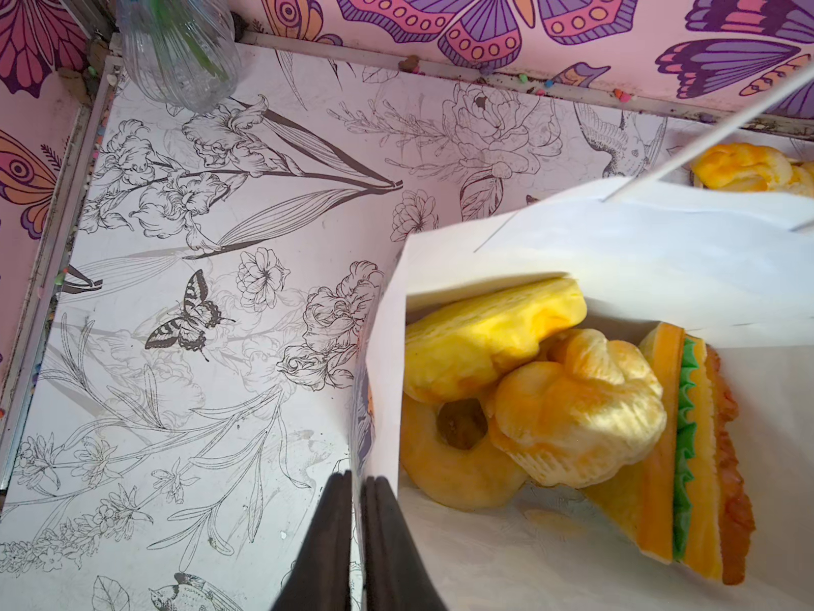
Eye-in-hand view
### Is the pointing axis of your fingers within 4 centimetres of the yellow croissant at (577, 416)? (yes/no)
No.

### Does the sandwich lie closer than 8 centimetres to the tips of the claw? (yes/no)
No.

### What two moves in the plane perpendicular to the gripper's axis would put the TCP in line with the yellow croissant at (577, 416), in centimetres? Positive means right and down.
(9.7, 2.7)

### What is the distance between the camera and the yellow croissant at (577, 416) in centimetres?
15.6

